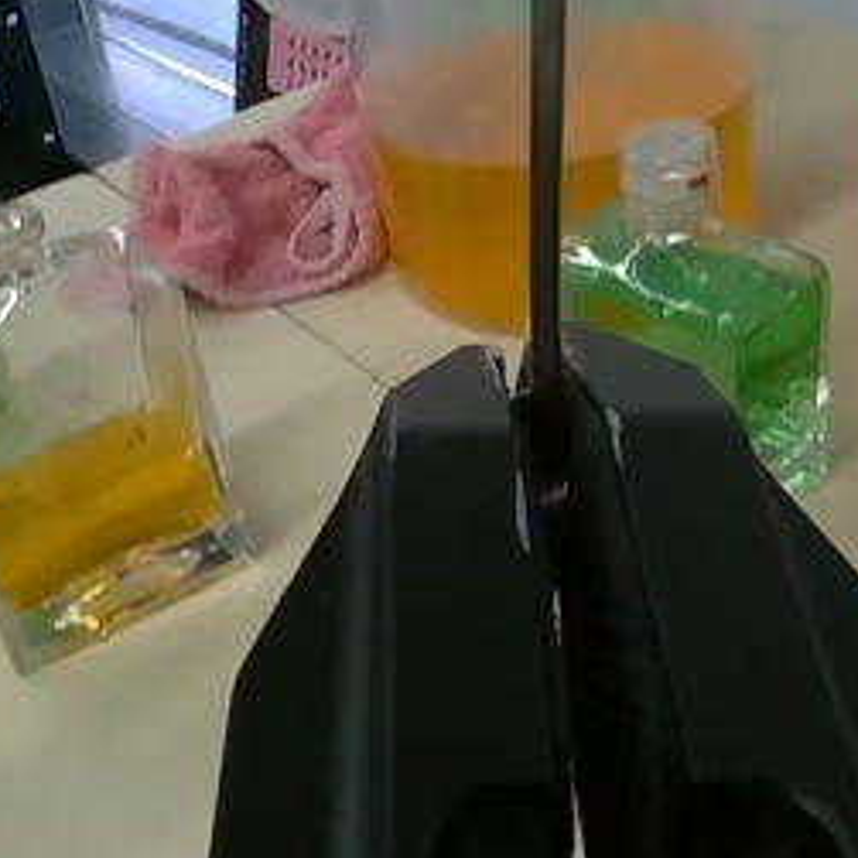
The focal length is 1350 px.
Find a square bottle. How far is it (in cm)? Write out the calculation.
Location: (83, 446)
Edge pixels: (8, 240), (134, 619)
Apparent span = √((134 − 8)² + (619 − 240)²) = 399 px
True span ≈ 13.4 cm
Depth = focal length × true span / apparent span = 1350 × 13.4 / 399 = 45.3 cm
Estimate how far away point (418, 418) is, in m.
0.08
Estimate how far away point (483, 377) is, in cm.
8.5
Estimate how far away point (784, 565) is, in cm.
6.9
